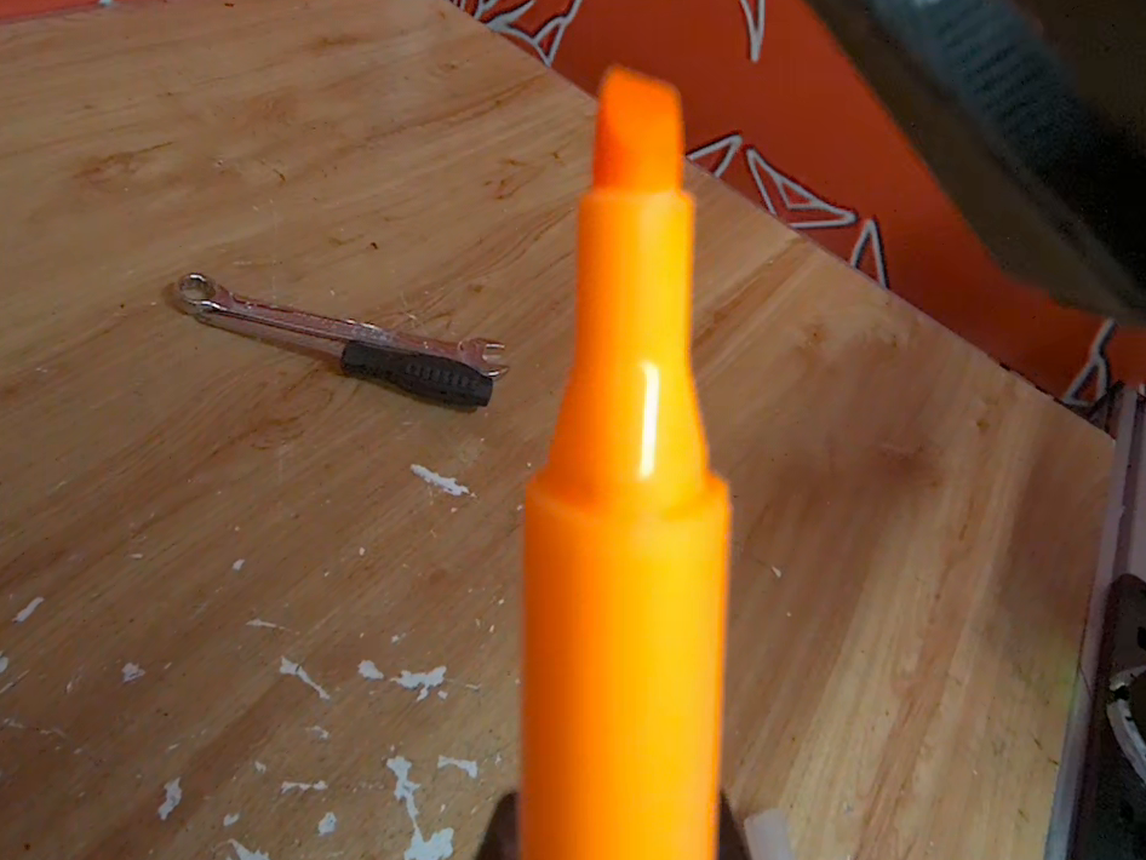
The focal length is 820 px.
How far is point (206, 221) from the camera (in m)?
0.448
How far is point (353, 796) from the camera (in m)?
0.278
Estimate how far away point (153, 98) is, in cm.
50.7
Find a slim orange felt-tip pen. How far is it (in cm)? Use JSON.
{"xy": [594, 721], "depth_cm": 5.5}
